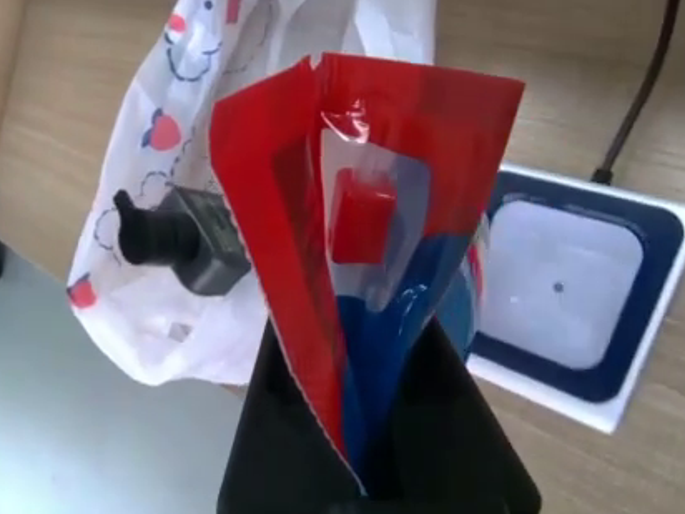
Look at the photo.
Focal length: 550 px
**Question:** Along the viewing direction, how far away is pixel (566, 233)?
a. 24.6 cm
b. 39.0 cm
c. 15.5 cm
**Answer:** a

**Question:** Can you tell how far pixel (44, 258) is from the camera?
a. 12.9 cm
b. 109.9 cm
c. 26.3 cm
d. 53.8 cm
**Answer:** d

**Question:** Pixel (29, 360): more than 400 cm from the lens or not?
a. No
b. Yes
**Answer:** a

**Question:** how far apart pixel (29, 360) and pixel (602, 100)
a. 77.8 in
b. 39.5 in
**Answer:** a

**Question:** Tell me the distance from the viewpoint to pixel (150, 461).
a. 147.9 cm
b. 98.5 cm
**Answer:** a

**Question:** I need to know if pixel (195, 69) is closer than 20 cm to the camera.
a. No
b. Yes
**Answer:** a

